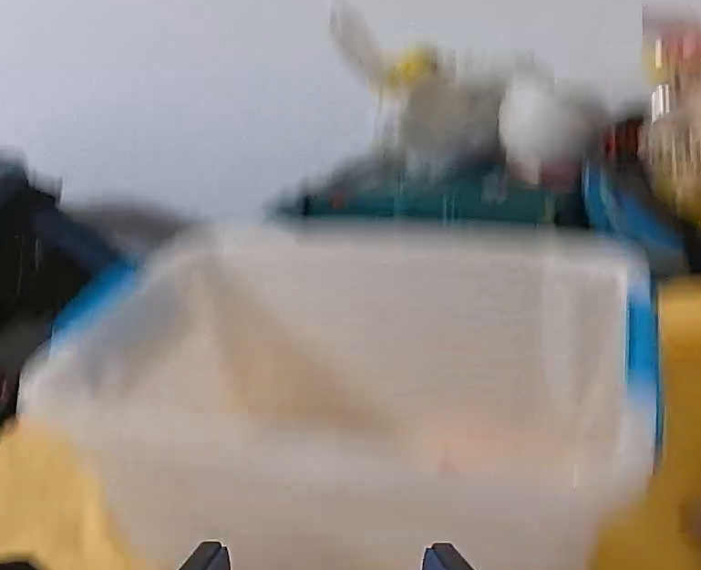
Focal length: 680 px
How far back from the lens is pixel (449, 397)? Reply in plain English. The camera is 39.2 centimetres from pixel (449, 397).
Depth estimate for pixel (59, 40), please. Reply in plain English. Looks like 103.2 centimetres.
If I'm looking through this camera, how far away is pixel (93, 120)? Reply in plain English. Around 107.5 centimetres.
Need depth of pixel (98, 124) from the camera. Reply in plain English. Close to 107.1 centimetres.
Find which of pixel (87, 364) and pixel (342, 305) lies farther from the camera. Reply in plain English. Probably pixel (342, 305).
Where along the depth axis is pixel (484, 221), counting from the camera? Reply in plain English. Approximately 59.9 centimetres.
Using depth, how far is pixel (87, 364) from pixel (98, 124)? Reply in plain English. About 86.8 centimetres.
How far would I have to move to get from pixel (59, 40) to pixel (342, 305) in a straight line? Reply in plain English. Around 91.2 centimetres.
